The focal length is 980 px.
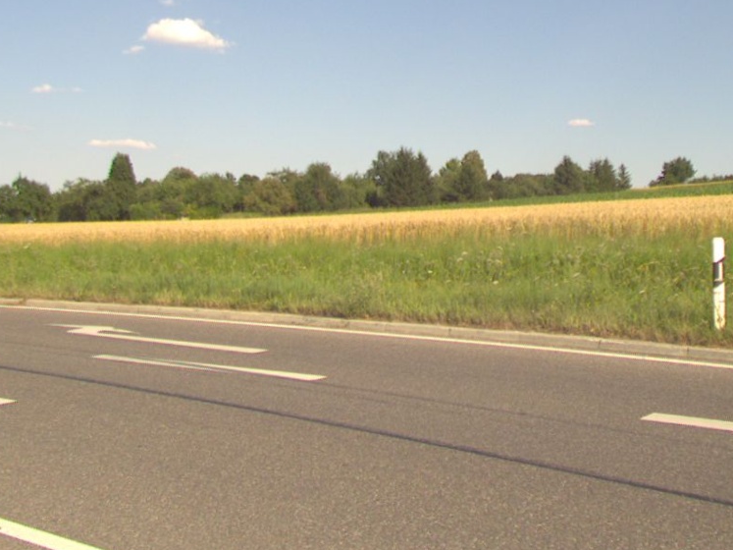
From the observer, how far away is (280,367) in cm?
965

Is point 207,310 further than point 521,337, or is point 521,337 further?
point 207,310

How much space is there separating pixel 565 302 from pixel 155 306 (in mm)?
6925

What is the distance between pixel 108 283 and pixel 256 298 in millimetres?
3618

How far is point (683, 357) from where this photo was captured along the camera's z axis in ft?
30.8

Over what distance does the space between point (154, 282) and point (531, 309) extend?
7290 millimetres

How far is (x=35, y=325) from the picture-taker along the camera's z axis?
14.4 m

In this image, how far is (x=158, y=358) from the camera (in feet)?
34.4

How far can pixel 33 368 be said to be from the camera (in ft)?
33.0

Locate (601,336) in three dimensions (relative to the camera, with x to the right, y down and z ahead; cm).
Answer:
(248, 62, 1027)

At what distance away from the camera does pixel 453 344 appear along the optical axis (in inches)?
433

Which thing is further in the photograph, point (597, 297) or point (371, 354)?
point (597, 297)

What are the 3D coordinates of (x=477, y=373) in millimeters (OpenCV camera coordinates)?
(1021, 871, 8964)

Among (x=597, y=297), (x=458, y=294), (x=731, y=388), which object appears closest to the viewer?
(x=731, y=388)

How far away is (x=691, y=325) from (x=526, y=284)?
178 inches

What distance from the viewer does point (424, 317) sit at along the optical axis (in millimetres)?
12016

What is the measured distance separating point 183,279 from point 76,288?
87.2 inches

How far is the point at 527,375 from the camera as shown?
8.74 meters

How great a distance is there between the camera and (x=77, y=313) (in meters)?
16.2

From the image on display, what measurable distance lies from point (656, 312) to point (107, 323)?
7932 millimetres

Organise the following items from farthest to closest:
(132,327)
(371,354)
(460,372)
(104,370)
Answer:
(132,327) > (371,354) > (104,370) > (460,372)

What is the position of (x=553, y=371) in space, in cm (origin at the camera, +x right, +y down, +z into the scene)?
(170, 85, 885)

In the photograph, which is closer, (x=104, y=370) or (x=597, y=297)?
(x=104, y=370)
